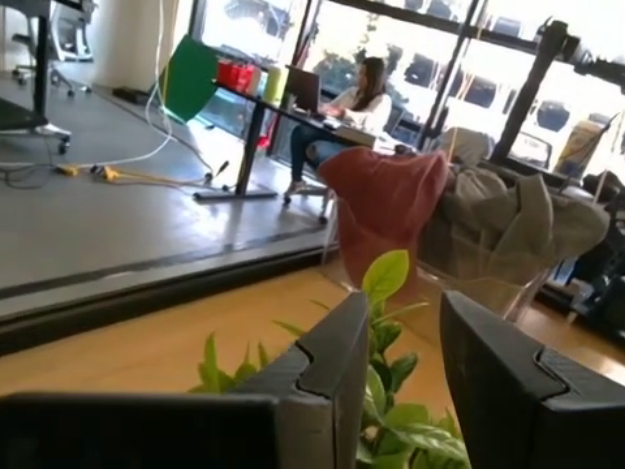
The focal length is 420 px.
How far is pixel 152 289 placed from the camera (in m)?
0.393

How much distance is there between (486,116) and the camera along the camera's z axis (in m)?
3.355

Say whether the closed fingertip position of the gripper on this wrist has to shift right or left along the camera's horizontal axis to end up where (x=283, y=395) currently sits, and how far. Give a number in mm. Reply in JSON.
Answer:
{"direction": "left", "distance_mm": 25}

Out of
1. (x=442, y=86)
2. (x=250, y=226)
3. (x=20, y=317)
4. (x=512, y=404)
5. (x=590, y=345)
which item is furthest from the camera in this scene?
(x=442, y=86)

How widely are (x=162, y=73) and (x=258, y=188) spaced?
2.201m

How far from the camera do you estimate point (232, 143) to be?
452.4cm

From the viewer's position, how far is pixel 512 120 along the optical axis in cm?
118.2

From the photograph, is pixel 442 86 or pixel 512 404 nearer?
pixel 512 404

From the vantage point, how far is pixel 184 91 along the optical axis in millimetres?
4730

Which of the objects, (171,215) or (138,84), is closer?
(171,215)

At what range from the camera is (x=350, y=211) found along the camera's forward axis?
517 millimetres

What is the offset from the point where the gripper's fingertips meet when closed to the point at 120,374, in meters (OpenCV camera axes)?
(-0.159, 0.081, 0.209)

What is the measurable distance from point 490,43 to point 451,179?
3.306 m

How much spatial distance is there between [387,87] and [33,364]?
2.903m

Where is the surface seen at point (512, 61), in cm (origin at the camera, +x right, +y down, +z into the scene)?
(159.9, -138.1, 322.3)

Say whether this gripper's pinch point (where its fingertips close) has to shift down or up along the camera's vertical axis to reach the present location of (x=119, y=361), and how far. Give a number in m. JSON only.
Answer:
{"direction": "down", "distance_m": 0.075}

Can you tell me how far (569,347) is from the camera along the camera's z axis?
22.17 inches

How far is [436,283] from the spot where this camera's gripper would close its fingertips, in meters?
0.558

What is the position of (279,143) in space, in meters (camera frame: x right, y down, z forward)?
(-0.325, -0.922, 4.365)

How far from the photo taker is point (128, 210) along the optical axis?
263.7 cm

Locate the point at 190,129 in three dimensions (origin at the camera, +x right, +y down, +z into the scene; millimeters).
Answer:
(-1326, -1156, 4807)

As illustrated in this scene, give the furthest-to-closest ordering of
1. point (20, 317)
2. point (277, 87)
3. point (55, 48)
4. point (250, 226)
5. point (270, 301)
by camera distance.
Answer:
point (55, 48), point (250, 226), point (277, 87), point (270, 301), point (20, 317)

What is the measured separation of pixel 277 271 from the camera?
51.8 cm

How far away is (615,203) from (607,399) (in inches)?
24.42

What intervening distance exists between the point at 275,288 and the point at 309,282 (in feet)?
0.182

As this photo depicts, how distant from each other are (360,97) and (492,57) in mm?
1256

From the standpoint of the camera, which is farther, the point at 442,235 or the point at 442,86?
the point at 442,86
